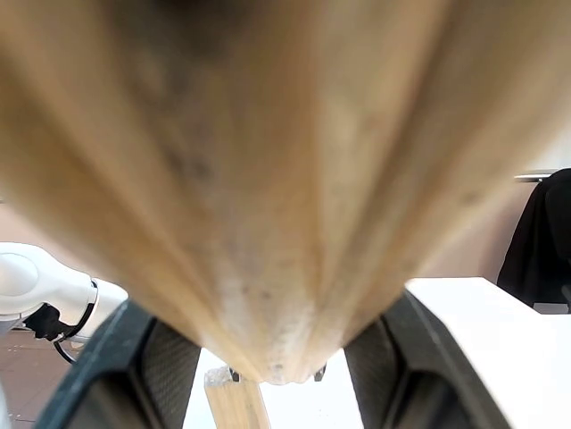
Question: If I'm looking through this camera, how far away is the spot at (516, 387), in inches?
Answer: 17.0

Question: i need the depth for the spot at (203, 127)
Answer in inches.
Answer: 1.8

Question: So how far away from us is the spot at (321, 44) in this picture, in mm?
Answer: 41

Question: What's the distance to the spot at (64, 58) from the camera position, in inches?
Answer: 1.7

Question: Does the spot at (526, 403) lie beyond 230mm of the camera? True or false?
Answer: true

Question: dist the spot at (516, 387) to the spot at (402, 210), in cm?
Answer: 58.3

